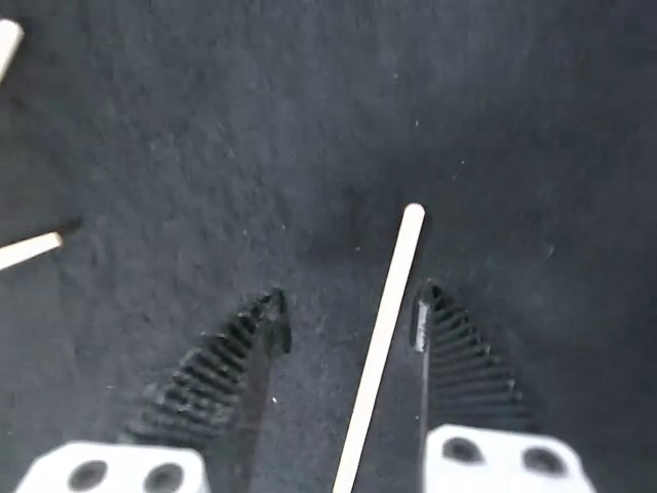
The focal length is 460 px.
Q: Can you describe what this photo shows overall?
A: A gripper with two dark, ridged fingers on white mounts is seen over a dark, speckled surface. A thin pale stick lies near the middle, and parts of two more pale sticks show at the left edge.
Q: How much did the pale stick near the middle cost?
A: The photo can't show what the stick cost, so I can't tell.
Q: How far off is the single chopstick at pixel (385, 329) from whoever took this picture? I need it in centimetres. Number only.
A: 15.0
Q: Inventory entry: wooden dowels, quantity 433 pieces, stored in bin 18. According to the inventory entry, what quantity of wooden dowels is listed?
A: The entry lists 433 pieces.
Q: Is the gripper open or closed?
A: It is open.
